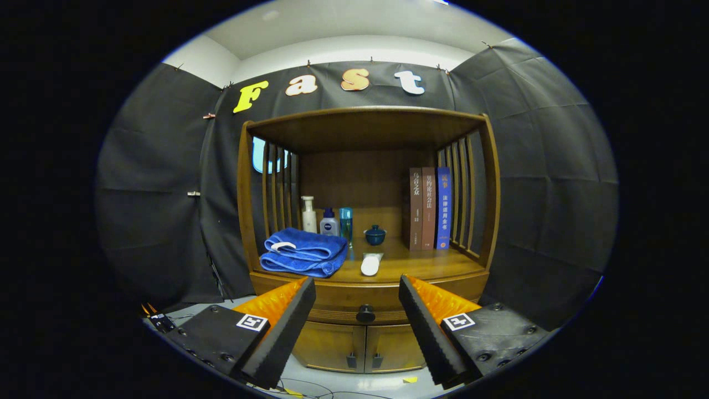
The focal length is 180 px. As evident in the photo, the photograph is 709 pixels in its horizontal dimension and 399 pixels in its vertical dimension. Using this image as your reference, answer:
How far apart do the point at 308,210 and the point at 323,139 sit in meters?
0.25

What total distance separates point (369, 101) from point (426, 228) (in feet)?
3.08

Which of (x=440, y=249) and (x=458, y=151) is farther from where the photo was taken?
(x=440, y=249)

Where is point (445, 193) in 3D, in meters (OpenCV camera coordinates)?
(0.242, -0.043, 0.468)

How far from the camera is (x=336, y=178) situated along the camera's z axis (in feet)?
2.15

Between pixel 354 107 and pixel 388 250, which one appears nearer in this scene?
pixel 354 107

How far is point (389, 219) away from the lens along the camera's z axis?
65.8 cm

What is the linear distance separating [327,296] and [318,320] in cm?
9.7

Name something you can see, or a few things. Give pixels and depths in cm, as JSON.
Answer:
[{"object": "folded blue towel", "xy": [303, 254], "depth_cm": 36.9}, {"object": "slim teal bottle", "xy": [345, 223], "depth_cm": 53.3}, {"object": "white pump bottle", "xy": [309, 215], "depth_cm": 54.5}, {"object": "small blue lidded cup", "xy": [375, 235], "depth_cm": 54.2}, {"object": "white tube", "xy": [371, 264], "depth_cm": 36.2}]

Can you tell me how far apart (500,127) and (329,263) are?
42.92 inches

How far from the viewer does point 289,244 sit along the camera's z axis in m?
0.37

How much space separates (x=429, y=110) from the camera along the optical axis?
0.949ft

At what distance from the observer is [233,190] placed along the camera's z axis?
97.9cm

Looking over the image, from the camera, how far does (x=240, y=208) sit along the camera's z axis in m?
0.33

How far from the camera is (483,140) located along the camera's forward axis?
0.30 m

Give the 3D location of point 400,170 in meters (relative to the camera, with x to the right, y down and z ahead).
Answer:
(0.149, -0.150, 0.639)

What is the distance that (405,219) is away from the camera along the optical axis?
587 millimetres

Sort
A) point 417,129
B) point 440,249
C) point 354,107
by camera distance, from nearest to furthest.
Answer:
1. point 354,107
2. point 417,129
3. point 440,249
